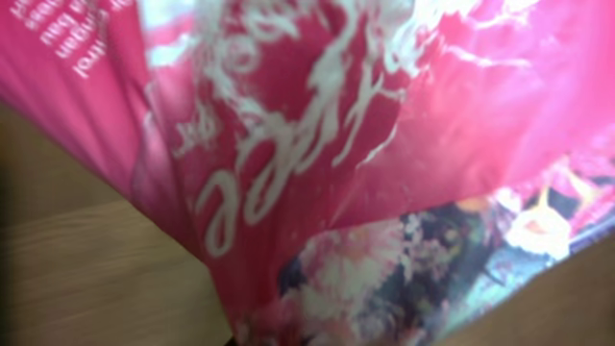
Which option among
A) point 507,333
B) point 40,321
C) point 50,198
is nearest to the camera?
point 40,321

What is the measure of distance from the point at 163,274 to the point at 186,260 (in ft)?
0.081

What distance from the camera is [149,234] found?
0.309 meters

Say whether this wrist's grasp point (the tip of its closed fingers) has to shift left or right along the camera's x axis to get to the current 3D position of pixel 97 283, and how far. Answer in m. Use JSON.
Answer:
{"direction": "left", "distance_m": 0.201}

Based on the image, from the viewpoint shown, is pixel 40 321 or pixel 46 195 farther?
pixel 46 195

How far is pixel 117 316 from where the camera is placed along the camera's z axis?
11.47 inches

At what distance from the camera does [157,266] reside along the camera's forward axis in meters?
0.304

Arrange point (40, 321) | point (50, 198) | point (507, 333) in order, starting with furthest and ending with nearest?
point (507, 333) → point (50, 198) → point (40, 321)

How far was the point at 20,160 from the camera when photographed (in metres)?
0.310

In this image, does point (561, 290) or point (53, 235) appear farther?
point (561, 290)

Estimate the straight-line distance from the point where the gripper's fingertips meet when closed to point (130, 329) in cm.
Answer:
28.0

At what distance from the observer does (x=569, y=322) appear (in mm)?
341

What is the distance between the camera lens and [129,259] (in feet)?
0.992

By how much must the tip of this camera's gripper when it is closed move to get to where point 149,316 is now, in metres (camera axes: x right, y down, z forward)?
(-0.151, 0.102, 0.199)

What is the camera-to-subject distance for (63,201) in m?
0.307

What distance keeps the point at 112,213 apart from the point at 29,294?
0.099 meters

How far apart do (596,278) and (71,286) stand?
21.96 inches

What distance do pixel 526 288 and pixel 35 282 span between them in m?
0.501

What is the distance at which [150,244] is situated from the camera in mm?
308

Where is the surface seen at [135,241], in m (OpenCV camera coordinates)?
(-0.171, 0.067, 0.307)

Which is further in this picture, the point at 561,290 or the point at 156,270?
the point at 561,290

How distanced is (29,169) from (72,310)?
0.481 feet

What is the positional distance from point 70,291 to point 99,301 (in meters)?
0.028

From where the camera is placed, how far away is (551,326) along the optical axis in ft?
1.107

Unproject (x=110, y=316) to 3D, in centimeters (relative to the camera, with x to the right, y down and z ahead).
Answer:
(-18.6, 13.5, 29.1)

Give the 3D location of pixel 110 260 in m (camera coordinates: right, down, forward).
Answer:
(-0.192, 0.085, 0.300)
